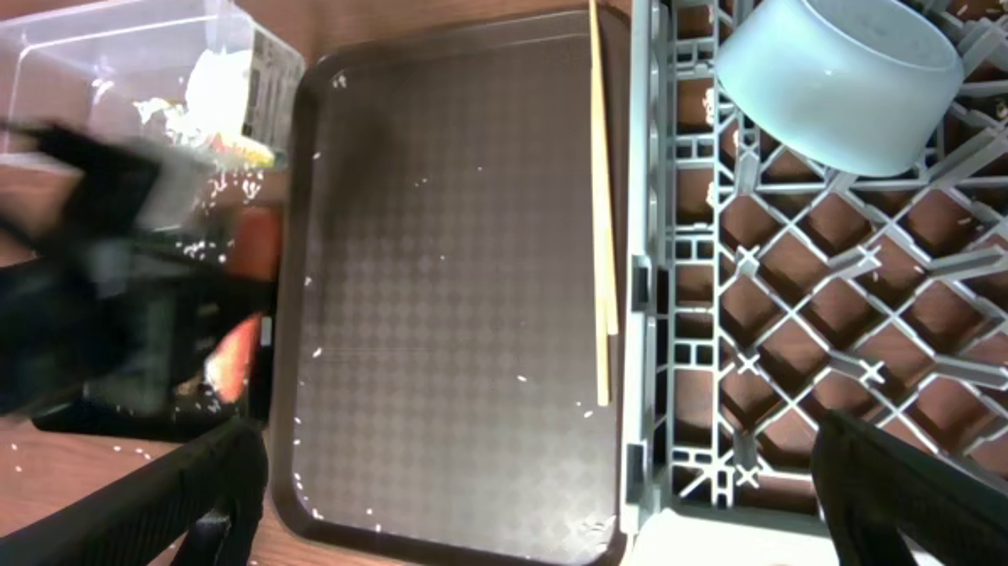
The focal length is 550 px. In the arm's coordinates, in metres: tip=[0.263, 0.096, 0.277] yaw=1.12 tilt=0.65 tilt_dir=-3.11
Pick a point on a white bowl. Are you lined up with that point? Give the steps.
White bowl: at (838, 68)
Spot straight below the gripper: (679, 370)
Error right in the image ≈ 0.083 m
Error up in the image ≈ 0.139 m
Image right, in the arm's axes = (cos(yaw), sin(yaw)) = (cos(1.12), sin(1.12)) = (0.436, 0.900)
Image up, in the arm's axes = (-sin(yaw), cos(yaw)) = (-0.900, 0.436)
Move = error right * image right + error up * image up = 0.083 * (0.436, 0.900) + 0.139 * (-0.900, 0.436) = (-0.089, 0.135) m
New position = tip + move = (0.263, 0.096) + (-0.089, 0.135) = (0.174, 0.231) m
Distance to move = sqrt((-0.089)^2 + 0.135^2) = 0.162 m
Lined up (within 0.02 m)? 0.162 >= 0.02, so no
